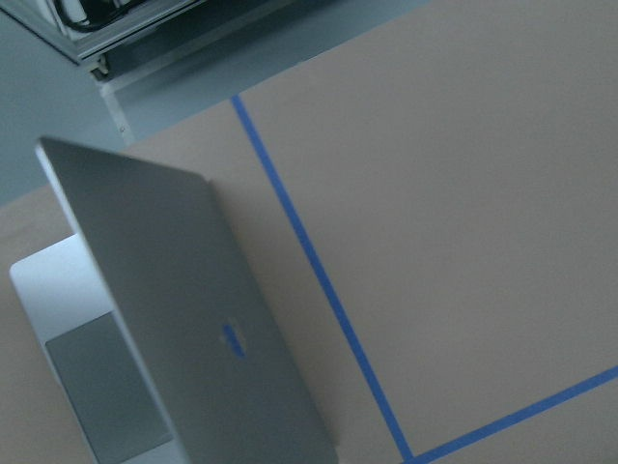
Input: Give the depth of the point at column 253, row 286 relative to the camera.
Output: 42.8 cm
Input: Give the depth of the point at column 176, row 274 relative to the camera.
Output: 29.8 cm
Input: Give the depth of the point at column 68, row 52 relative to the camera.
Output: 128.7 cm
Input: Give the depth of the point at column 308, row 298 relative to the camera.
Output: 44.0 cm
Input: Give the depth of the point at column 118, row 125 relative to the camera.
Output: 141.8 cm
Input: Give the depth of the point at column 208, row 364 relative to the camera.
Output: 28.2 cm
